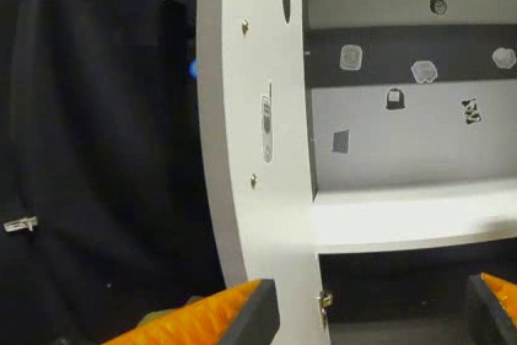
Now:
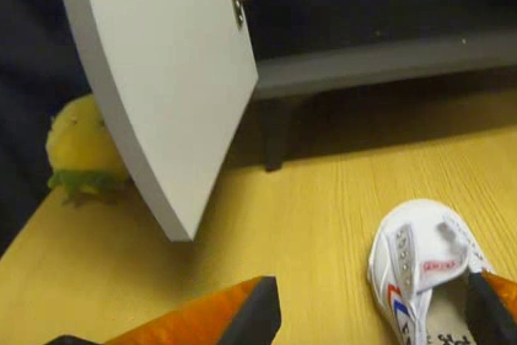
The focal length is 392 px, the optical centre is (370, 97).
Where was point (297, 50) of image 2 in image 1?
[355, 320]
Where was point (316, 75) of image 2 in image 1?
out of view
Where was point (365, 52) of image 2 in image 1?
[414, 325]
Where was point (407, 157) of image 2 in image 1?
out of view
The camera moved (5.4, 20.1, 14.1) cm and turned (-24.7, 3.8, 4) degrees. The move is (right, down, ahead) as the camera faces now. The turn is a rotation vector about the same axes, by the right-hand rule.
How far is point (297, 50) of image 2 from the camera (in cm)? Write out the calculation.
Match in image 1: (355, 320)
Lens distortion: too large to triangulate
Depth by eye ≈ 49.4 cm
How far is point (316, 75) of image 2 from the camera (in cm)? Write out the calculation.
Match in image 1: out of view, so can't triangulate
Depth by eye ≈ 41.5 cm
